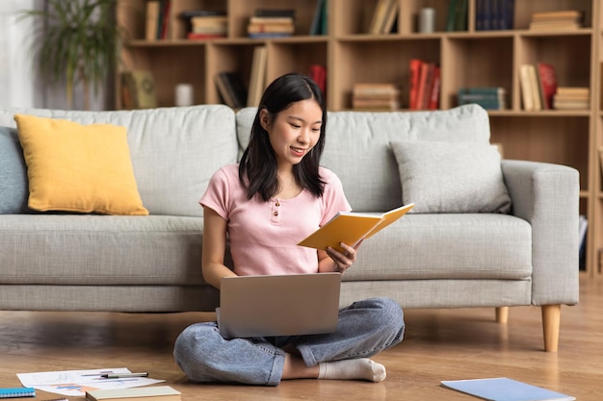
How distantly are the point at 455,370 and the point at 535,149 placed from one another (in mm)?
2587

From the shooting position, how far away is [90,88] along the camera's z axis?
5.54 metres

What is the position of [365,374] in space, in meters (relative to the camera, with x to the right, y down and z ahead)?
(0.17, 0.46, 2.52)

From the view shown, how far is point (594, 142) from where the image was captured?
4590 millimetres

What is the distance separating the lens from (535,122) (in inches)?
197

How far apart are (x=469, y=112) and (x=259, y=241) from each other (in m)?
1.28

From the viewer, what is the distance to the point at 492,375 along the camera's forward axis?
261 centimetres

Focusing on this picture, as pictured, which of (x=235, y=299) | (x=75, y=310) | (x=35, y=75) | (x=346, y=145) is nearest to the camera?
(x=235, y=299)

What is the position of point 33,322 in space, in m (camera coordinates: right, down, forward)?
(-0.97, 0.44, 3.41)

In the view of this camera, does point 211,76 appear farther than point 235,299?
Yes

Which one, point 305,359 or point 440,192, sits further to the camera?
point 440,192

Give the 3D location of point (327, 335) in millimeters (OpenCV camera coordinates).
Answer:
(71, 363, 2551)

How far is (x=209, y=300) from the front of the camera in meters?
2.81

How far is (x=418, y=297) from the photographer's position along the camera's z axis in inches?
113

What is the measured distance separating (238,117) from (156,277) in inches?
34.4

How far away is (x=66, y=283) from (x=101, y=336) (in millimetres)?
432

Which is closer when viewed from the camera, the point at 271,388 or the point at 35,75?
the point at 271,388

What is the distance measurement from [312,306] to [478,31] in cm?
278

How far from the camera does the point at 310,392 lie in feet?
7.89

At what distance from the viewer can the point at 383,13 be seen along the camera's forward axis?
498 cm

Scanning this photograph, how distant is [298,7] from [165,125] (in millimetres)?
2204

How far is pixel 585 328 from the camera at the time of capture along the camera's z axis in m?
3.32

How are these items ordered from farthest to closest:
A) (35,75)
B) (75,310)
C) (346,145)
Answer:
(35,75), (346,145), (75,310)
